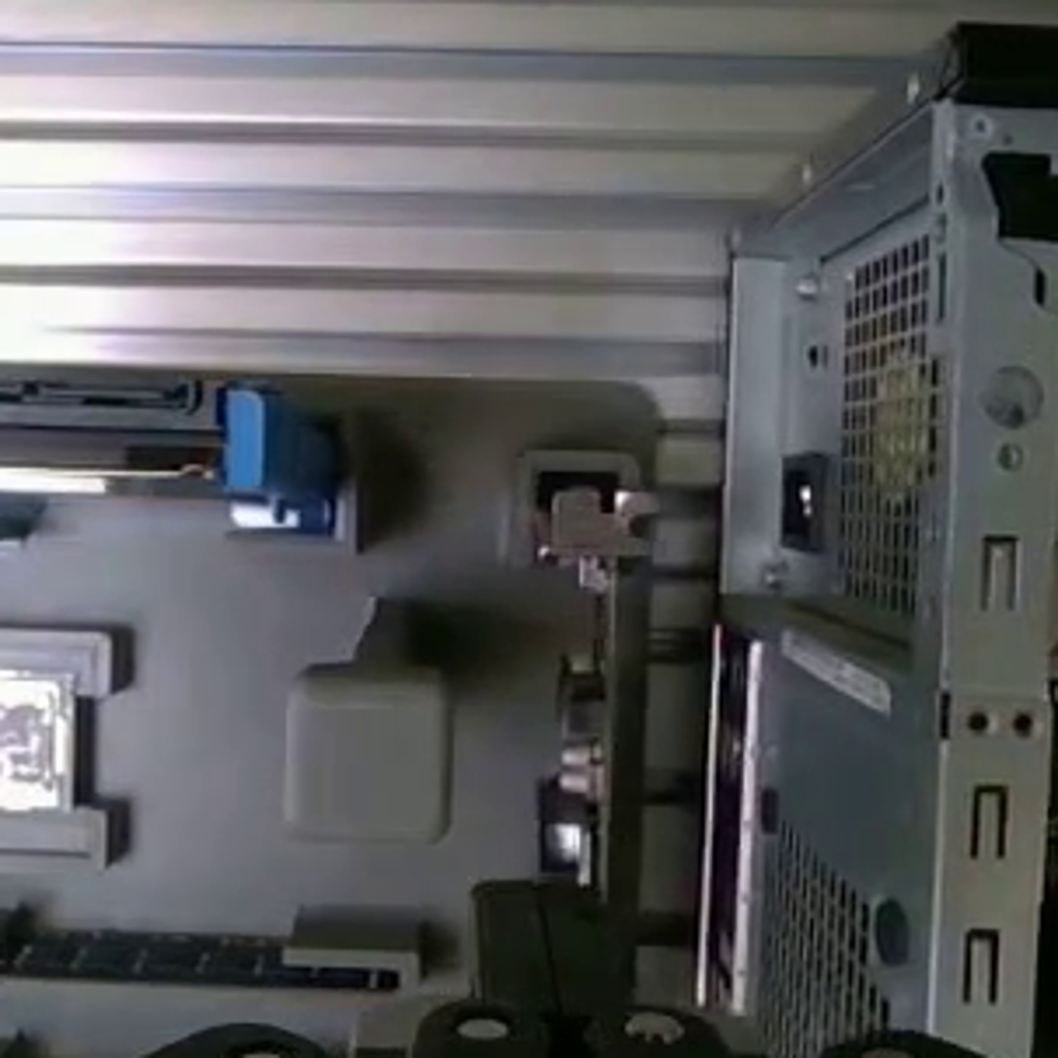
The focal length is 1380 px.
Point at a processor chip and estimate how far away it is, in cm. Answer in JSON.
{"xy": [5, 731], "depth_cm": 36.0}
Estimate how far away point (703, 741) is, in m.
0.378
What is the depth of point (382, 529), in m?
0.371
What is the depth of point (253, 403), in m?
0.214
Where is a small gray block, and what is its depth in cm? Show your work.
Pixel: (364, 748)
Edge pixels: (368, 668), (368, 843)
Apparent size = 843 - 668 = 175 px
Physical size ≈ 3.0 cm
Depth = focal length * physical size / apparent size = 1380 * 3.0 / 175 = 23.7 cm
